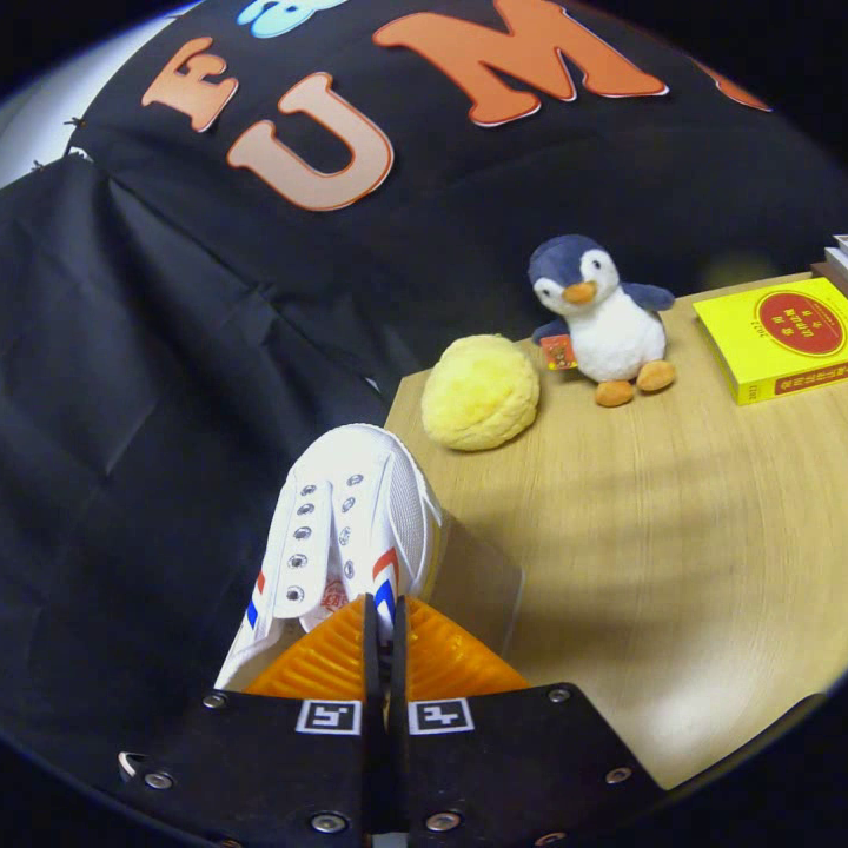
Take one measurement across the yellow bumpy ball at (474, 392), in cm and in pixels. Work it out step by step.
True size ≈ 14.3 cm
Edges: (423, 392), (538, 392)
Size in pixels = 538 - 423 = 115 px
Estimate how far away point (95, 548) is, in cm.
59.6
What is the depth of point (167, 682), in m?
0.592
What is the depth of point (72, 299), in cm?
62.3
